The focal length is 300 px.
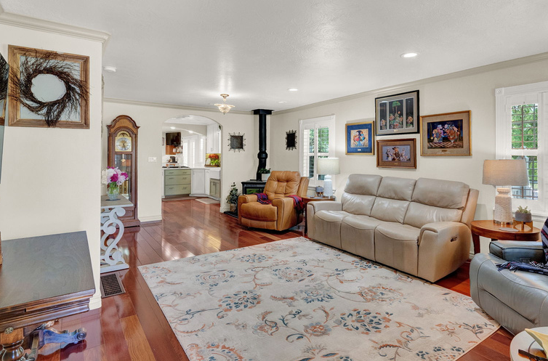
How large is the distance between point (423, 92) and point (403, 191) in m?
1.45

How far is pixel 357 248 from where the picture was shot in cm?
398

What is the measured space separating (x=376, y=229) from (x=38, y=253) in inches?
126

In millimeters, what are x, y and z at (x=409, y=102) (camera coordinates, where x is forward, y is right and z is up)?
(4339, 2044, 1166)

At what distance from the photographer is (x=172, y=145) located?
11581mm

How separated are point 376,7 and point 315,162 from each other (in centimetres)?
429

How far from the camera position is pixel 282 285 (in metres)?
3.23

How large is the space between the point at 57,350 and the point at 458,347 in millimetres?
2811

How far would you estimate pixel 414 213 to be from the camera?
154 inches

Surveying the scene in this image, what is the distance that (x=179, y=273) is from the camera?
12.1ft

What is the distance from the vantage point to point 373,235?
12.2ft

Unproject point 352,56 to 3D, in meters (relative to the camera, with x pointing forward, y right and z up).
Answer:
(3.18, 0.86, 1.35)

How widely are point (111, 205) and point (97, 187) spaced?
0.95m

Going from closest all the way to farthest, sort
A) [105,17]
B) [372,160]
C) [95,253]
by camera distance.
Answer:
[105,17] < [95,253] < [372,160]

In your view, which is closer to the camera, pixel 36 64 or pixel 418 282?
pixel 36 64

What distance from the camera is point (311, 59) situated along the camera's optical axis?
132 inches

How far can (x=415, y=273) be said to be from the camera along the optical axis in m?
3.25

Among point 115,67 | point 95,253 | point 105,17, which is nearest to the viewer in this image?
point 105,17

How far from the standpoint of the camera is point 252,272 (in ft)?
11.9

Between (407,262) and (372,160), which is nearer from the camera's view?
(407,262)

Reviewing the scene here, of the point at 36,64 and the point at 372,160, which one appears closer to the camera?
the point at 36,64

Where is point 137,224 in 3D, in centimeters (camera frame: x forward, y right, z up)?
(622, -258, -83)

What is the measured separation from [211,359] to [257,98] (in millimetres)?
4572
